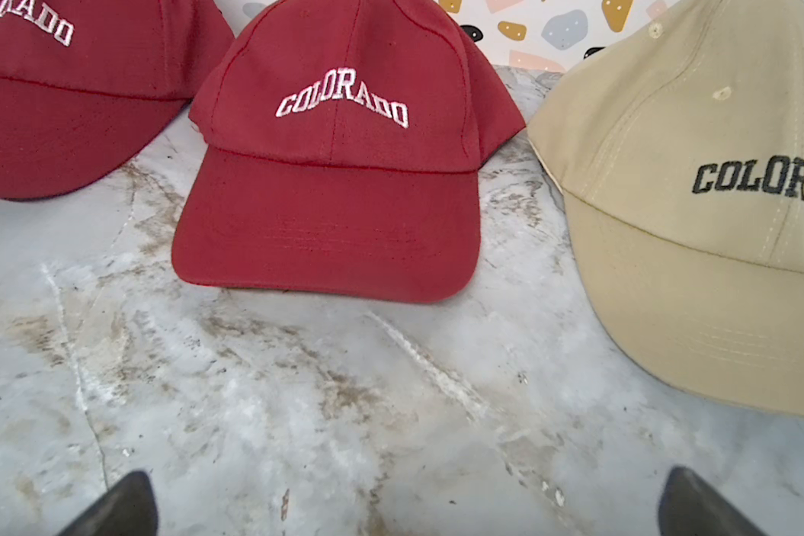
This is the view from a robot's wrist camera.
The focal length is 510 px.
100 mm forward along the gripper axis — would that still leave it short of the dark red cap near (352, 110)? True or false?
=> True.
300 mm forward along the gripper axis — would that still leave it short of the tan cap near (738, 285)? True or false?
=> False.
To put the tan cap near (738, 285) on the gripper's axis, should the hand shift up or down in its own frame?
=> down
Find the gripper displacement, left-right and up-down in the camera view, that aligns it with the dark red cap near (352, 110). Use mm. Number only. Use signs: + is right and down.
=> [-34, -6]
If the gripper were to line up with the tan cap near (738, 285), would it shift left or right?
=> right
